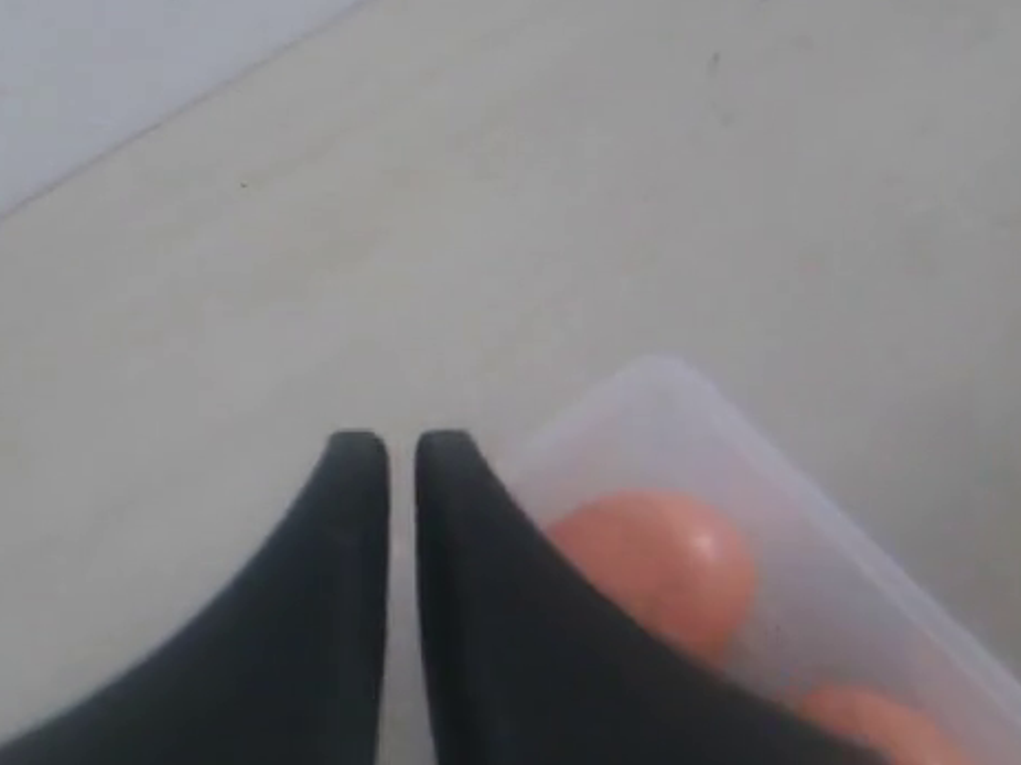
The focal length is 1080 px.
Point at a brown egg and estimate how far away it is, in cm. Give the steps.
Position in the image: (662, 554)
Edges: (595, 501), (744, 619)
Span in the image = sqrt((744 - 595)**2 + (619 - 501)**2) = 190 px
Real span ~ 4.1 cm
Depth = focal length * real span / span in the image = 1080 * 4.1 / 190 = 23.3 cm
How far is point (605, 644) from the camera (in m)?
0.074
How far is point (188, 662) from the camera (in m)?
0.068
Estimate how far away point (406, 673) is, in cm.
27.4
